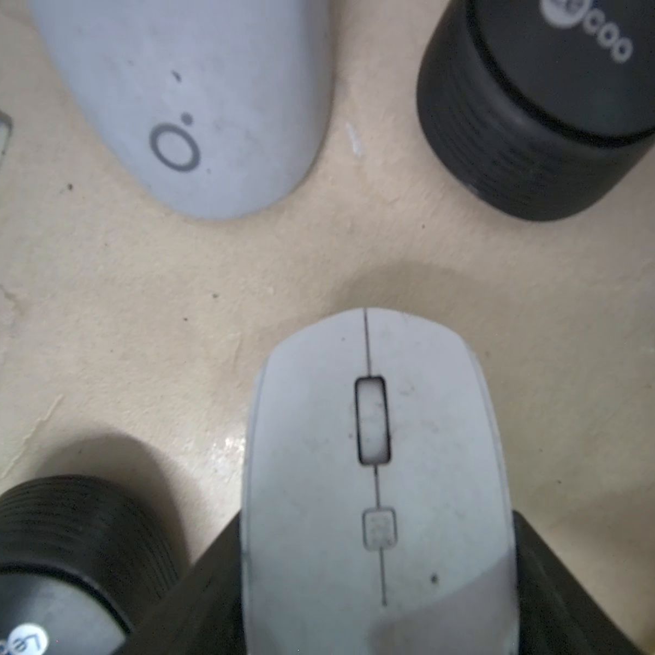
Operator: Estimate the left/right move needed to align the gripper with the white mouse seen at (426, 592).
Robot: Right: 0.8 centimeters.
